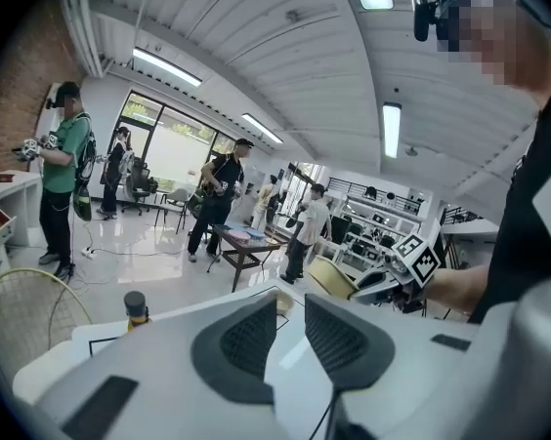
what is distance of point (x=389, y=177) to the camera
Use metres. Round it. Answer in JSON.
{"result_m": 3.0}

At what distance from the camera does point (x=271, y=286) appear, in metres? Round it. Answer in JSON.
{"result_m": 0.7}

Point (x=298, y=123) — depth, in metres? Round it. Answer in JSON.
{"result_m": 2.9}

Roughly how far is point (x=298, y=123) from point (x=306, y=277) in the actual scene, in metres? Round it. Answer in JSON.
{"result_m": 3.2}

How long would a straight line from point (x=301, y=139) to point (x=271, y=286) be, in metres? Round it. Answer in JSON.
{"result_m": 3.7}

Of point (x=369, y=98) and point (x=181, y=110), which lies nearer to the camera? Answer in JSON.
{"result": "point (x=369, y=98)"}

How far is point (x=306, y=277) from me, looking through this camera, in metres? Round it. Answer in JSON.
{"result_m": 2.6}

